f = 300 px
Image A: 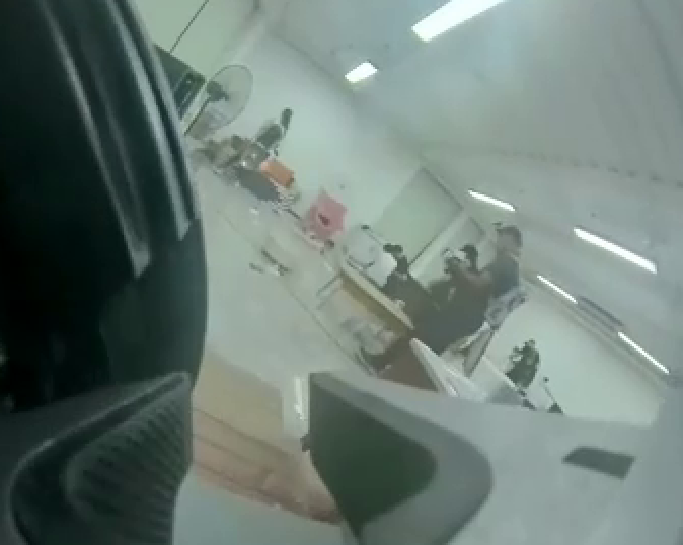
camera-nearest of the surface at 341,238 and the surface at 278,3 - the surface at 278,3
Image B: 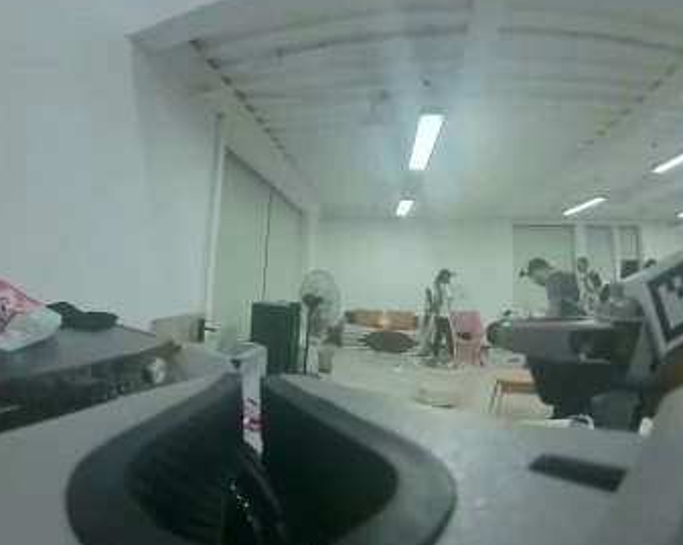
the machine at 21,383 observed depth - 1.1 feet
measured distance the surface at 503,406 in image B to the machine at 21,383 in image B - 14.7 feet
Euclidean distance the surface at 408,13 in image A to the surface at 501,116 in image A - 5.6 feet
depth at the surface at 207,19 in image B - 3.9 feet
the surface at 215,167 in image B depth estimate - 7.7 feet
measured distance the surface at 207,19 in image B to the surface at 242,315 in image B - 10.2 feet
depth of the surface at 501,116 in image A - 11.6 feet
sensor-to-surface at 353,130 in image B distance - 10.7 feet
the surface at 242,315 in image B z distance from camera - 11.8 feet
